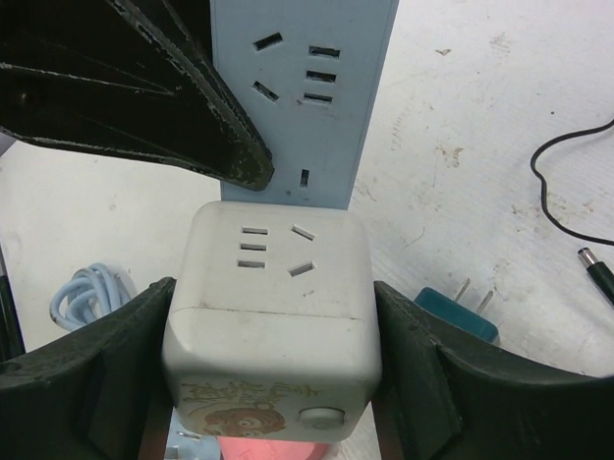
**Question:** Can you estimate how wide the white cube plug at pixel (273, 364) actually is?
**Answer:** 5.4 centimeters.

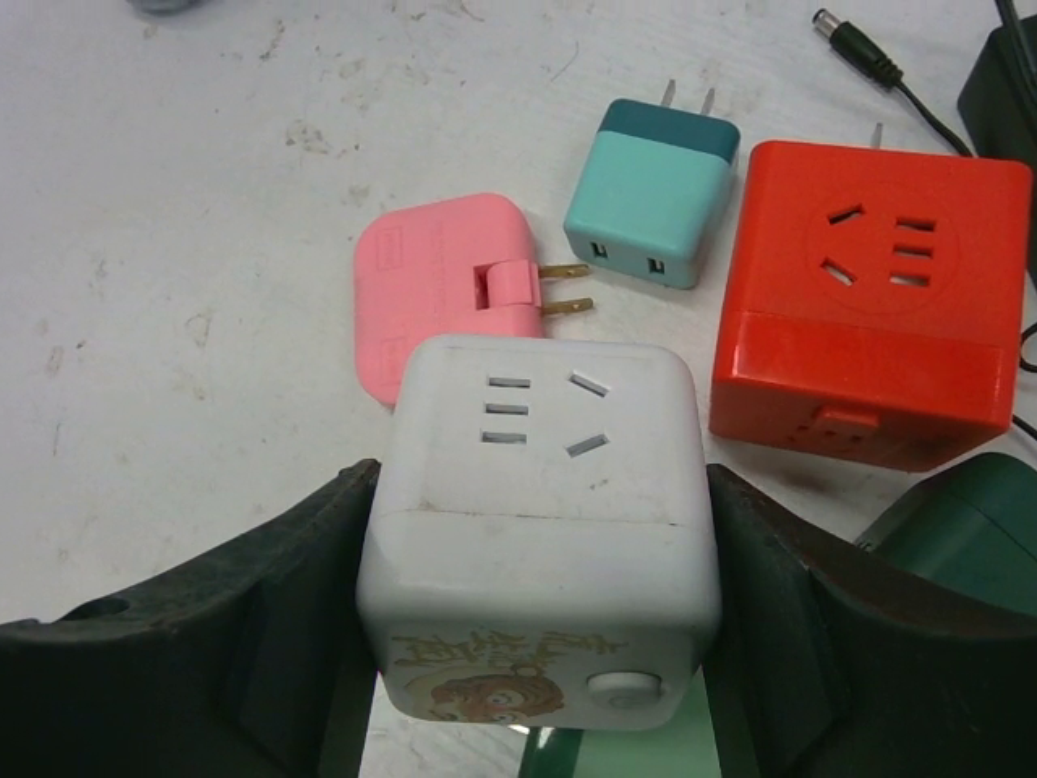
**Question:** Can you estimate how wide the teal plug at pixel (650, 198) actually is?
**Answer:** 4.2 centimeters.

